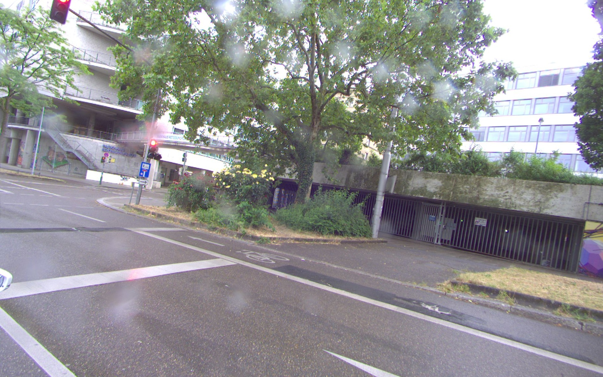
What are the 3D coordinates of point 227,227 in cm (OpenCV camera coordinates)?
(-257, 101, 1053)

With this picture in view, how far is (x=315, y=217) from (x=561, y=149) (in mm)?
45087

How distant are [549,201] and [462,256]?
17.1 feet

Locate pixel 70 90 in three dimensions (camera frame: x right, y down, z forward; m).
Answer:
(-27.30, -12.02, 36.40)

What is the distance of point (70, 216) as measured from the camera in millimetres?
9724

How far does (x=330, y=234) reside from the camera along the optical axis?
12.8 meters

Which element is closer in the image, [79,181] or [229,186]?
[229,186]

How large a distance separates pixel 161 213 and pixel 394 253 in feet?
31.0

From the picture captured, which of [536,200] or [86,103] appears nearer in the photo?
[536,200]

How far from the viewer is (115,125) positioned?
149ft

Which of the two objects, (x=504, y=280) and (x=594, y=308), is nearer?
(x=594, y=308)

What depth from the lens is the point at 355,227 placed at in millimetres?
13836

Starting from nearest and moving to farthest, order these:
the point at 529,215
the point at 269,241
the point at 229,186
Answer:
the point at 269,241
the point at 229,186
the point at 529,215

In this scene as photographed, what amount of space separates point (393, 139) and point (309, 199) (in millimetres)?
5948

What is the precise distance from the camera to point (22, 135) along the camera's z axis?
4119 cm

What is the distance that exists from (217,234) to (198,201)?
149 inches

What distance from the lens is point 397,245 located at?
47.5 feet

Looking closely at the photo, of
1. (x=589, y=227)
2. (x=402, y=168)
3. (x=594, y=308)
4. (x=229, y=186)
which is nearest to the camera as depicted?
(x=594, y=308)

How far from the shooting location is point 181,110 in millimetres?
18704

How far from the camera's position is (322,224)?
486 inches

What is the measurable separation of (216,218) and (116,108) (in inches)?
1331

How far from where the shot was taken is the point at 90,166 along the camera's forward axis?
35.4m

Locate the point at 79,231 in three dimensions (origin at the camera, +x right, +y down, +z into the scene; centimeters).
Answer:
(-544, 81, 757)
